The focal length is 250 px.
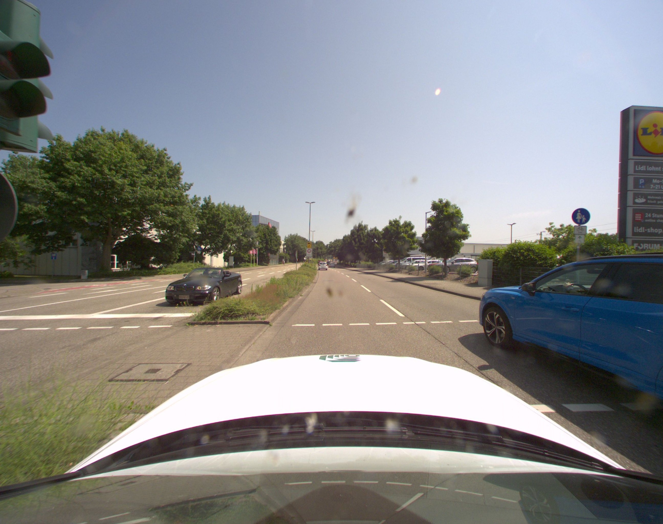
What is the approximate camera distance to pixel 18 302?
398 inches

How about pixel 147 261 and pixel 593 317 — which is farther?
pixel 147 261

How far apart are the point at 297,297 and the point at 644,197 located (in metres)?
14.8

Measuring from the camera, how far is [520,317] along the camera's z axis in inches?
150

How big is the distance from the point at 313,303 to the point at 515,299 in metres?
6.50

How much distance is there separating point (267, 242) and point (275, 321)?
68576 millimetres

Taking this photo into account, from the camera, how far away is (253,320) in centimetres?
607

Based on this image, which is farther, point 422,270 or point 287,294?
point 422,270

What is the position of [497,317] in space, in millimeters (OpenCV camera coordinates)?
(2838, 984, 4360)

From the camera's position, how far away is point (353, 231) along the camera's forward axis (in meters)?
65.5

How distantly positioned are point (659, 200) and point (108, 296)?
79.2ft

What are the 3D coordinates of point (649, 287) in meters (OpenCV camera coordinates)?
(3.03, 0.26, 2.40)

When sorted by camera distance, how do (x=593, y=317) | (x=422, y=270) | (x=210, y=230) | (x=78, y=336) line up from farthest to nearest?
(x=210, y=230) > (x=422, y=270) > (x=78, y=336) > (x=593, y=317)

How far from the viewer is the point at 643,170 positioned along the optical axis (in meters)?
10.1

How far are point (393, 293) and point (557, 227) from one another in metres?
36.3

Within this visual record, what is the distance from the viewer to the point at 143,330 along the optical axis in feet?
19.1

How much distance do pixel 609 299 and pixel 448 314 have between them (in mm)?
4551

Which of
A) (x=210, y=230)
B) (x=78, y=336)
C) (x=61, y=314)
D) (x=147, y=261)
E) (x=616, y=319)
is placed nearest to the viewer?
(x=616, y=319)

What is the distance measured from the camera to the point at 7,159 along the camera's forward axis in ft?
5.15

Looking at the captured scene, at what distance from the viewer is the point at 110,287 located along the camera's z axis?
52.5ft

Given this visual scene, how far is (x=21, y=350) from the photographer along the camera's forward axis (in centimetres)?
441

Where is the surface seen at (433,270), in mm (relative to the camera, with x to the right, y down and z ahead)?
(8809, 875, 22447)

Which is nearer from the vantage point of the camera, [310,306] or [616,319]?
[616,319]
